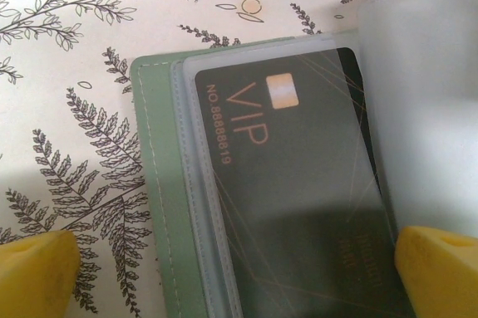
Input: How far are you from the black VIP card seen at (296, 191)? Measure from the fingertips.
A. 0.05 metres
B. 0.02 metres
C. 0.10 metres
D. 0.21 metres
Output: B
